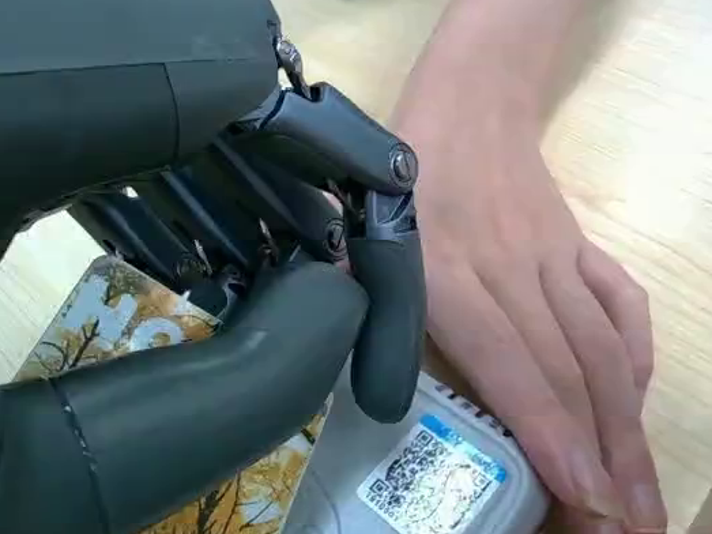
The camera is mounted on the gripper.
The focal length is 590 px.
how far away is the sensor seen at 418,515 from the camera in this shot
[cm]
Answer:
11 centimetres.
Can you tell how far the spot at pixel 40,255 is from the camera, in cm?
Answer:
22 centimetres.
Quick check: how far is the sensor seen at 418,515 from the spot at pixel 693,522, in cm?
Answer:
7 centimetres.
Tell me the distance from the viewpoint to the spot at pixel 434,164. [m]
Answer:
0.19 metres.
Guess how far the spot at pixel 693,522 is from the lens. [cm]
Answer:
14 centimetres.
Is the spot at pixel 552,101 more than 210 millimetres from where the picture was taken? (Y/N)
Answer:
Y.
